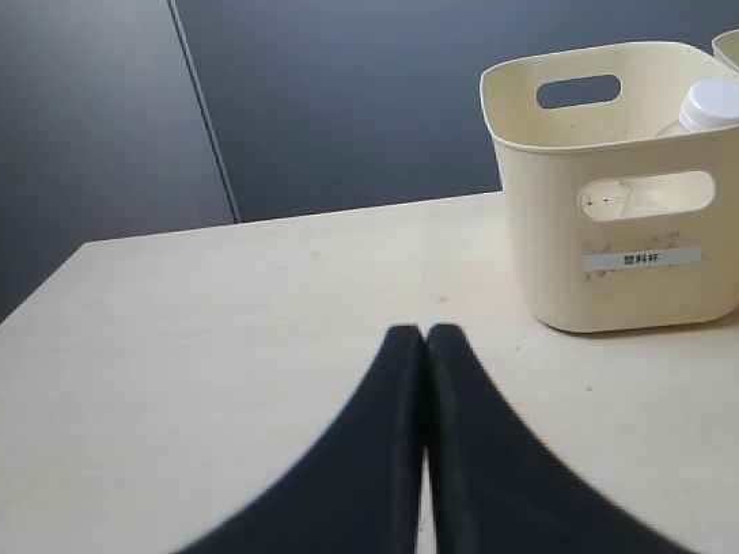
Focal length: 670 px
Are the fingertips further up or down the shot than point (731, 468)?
up

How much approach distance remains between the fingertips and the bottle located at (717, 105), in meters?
approximately 0.338 meters

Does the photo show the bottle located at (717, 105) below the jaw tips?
no

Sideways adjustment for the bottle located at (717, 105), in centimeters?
19.8 centimeters to the right

